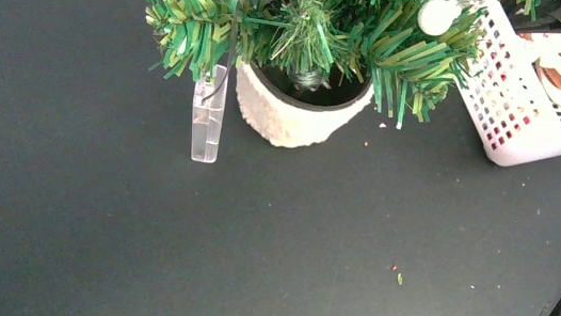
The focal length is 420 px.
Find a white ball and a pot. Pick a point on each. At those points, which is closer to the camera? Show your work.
White ball: pixel (437, 14), depth ≈ 18.1 cm
Pot: pixel (290, 117), depth ≈ 28.8 cm
Compare the depths: 18.1 < 28.8
Closer to the camera: white ball
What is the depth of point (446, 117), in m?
0.41
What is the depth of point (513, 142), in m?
0.36
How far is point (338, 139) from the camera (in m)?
0.36
